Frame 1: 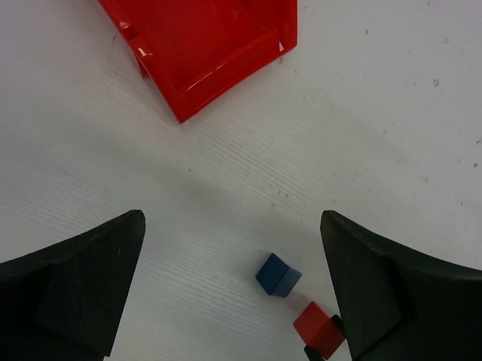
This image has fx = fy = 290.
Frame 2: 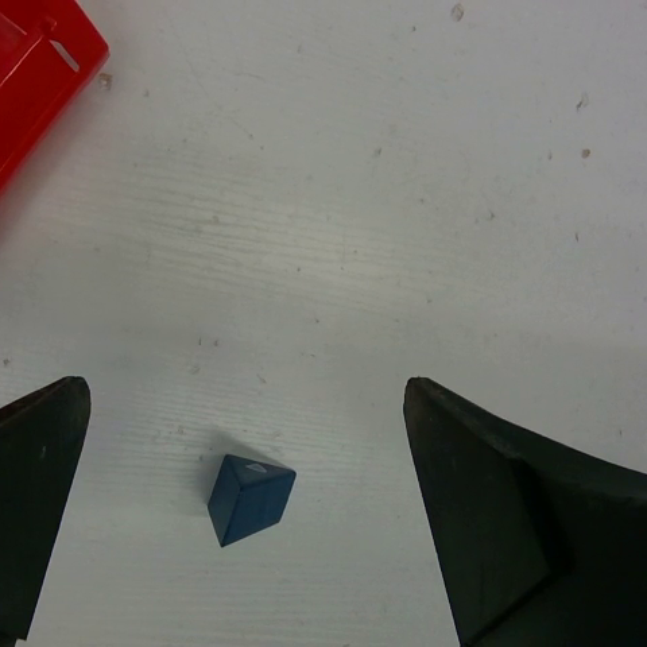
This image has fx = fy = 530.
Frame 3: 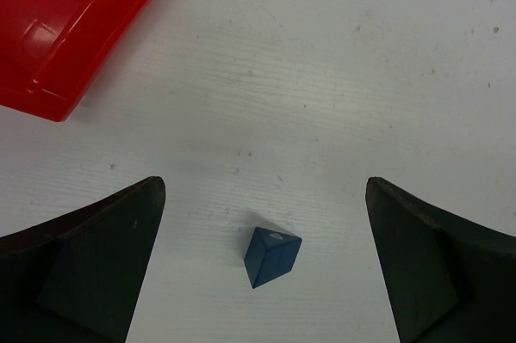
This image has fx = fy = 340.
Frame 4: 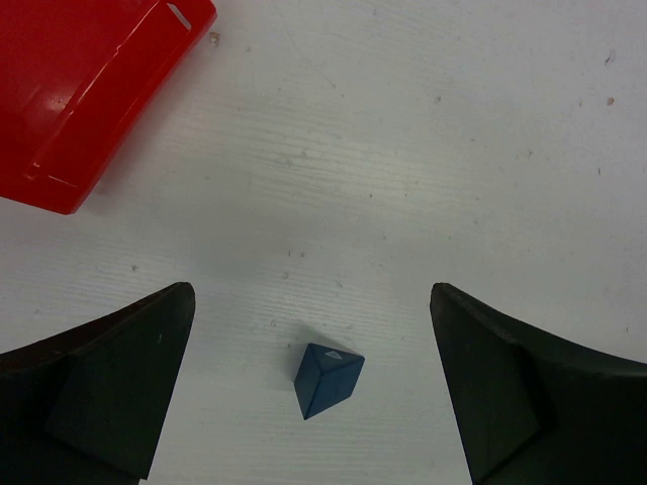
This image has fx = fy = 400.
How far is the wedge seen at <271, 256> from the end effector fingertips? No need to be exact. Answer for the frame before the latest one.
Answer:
About 10 cm
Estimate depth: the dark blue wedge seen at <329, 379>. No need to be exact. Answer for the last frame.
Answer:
About 22 cm
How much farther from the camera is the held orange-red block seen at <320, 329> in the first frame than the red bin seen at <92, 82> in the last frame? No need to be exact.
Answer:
10 cm
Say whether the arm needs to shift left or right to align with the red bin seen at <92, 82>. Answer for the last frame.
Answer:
Left
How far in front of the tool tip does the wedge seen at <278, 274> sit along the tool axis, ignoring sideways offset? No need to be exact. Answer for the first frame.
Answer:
About 3 cm
